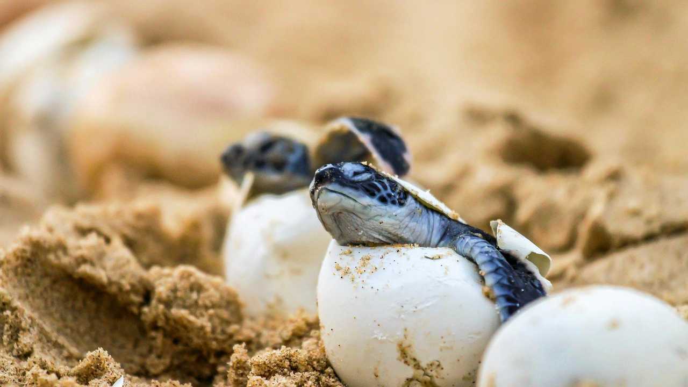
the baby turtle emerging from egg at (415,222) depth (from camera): 26.4 cm.
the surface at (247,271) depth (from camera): 32.2 cm.
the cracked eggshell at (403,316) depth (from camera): 24.8 cm.
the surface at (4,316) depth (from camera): 27.6 cm.
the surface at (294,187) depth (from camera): 33.7 cm.
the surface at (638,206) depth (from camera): 35.7 cm.
